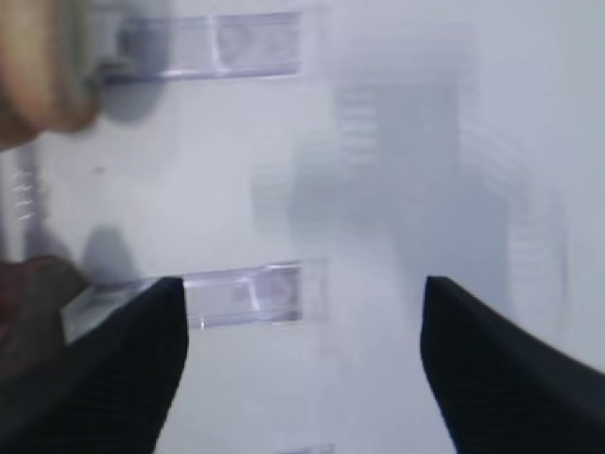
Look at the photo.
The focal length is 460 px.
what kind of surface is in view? it's a pale, whitish surface with some blurry grey shadows or reflections on it.
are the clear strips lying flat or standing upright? lying flat
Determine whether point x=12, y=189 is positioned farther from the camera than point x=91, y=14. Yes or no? Yes.
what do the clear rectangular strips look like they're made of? clear plastic or glass
